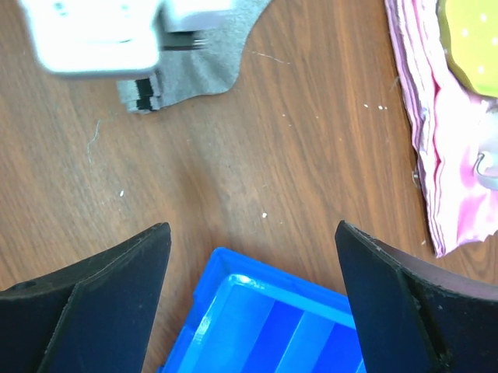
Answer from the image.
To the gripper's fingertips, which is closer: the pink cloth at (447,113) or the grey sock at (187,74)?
The grey sock
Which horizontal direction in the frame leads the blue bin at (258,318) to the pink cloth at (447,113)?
Right
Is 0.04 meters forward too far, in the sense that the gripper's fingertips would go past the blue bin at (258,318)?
Yes
